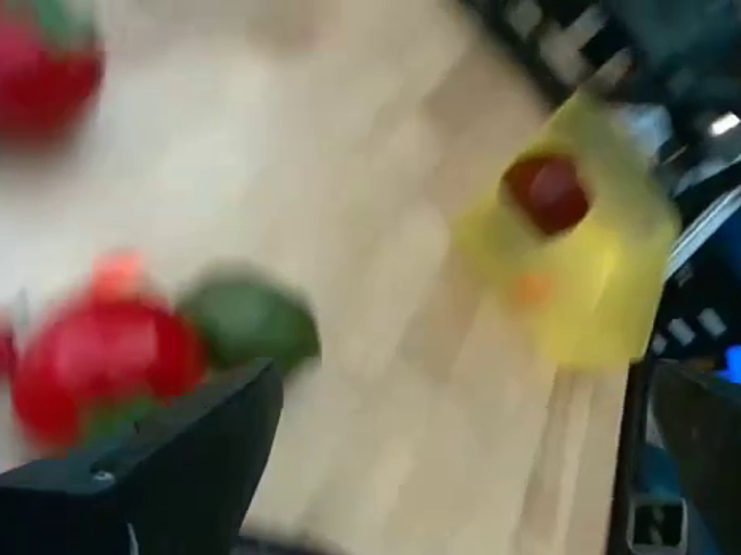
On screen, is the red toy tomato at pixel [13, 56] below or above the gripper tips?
above
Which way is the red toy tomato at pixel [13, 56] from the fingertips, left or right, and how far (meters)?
0.172 m to the left
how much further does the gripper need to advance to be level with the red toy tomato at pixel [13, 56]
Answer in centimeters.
13.5 cm
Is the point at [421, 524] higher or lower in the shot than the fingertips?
lower
